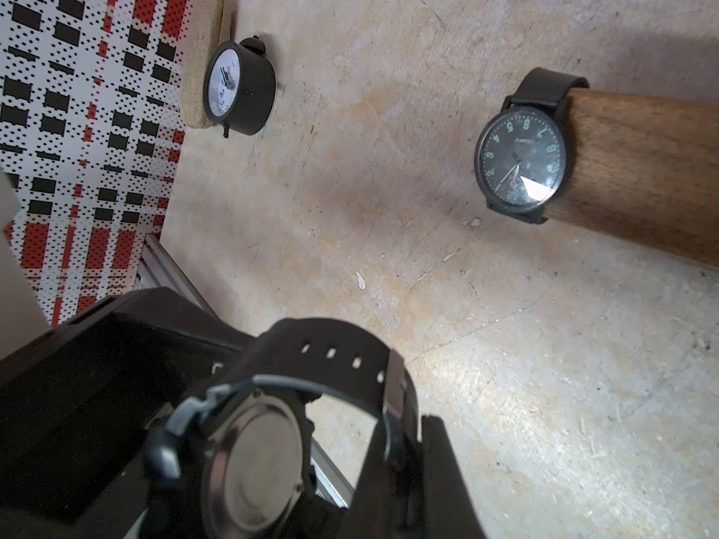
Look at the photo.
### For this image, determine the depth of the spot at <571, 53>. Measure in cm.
About 19.3 centimeters.

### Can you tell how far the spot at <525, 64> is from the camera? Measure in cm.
Its depth is about 21.3 centimeters.

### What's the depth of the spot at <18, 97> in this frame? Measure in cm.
It's roughly 46.3 centimeters from the lens.

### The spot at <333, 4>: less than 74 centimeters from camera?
Yes.

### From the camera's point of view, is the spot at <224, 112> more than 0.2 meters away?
Yes.

